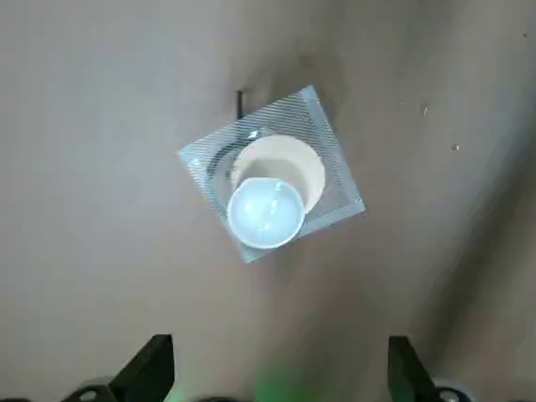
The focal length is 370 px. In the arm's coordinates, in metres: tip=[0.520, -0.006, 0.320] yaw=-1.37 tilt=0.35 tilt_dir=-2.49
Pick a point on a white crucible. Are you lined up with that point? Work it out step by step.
White crucible: pixel (267, 213)
Going straight down, the gripper lands at: (264, 196)
Gap right in the image ≈ 0.002 m
Gap up in the image ≈ -0.015 m
Image right, in the arm's axes = (cos(yaw), sin(yaw)) = (cos(-1.37), sin(-1.37)) = (0.199, -0.980)
Image up, in the arm's axes = (-sin(yaw), cos(yaw)) = (0.980, 0.199)
Move = gap right · image right + gap up · image up = 0.002 · (0.199, -0.980) + (-0.015) · (0.980, 0.199) = (-0.014, -0.005) m
Goal = tip + move = (0.520, -0.006) + (-0.014, -0.005) = (0.506, -0.011) m
Distance to move = √((-0.014)² + (-0.005)²) = 0.015 m
Lined up (within 0.02 m)? 0.015 < 0.02, so yes
